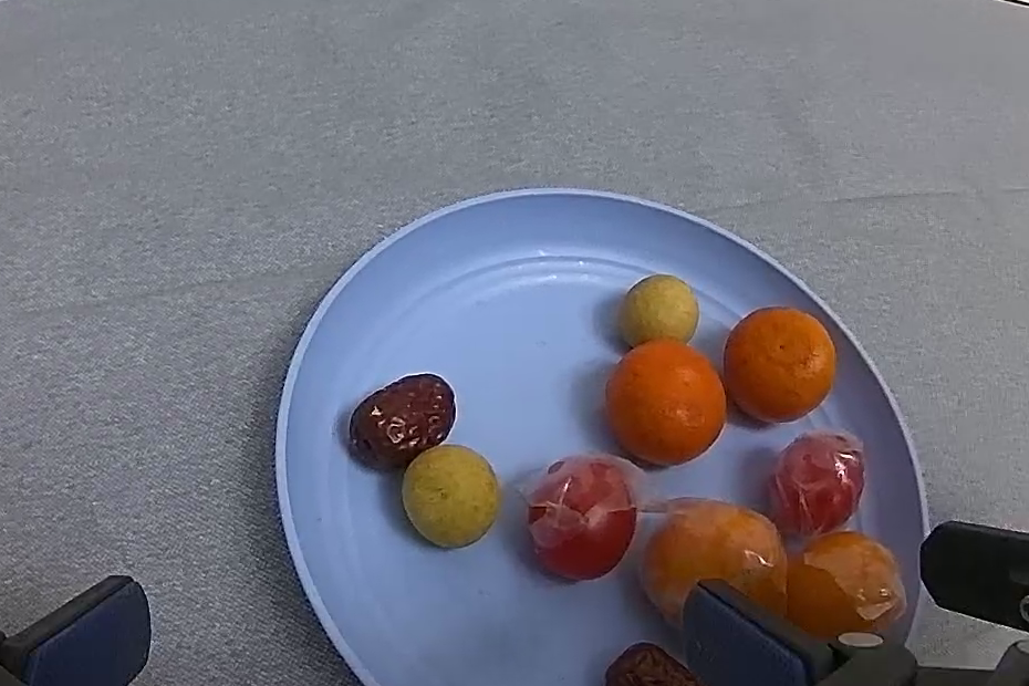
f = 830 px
- Quick one: in the image, is the blue plate near (486, 653) down or up from the yellow ball-shaped fruit near (448, 484)?
Options: up | down
- down
- Given the location of the red fruit near (584, 503), what camera-frame translation (left/right, up/down, forward/back) would bring the blue plate near (486, 653) to it?
Options: left: 0.026 m, up: 0.040 m, forward: 0.004 m | right: 0.026 m, down: 0.040 m, forward: 0.004 m | right: 0.026 m, up: 0.040 m, forward: 0.004 m | left: 0.026 m, down: 0.040 m, forward: 0.004 m
- right: 0.026 m, up: 0.040 m, forward: 0.004 m
- Based on the image, is the yellow ball-shaped fruit near (448, 484) more than 0.01 m across?
Options: Yes | No
- Yes
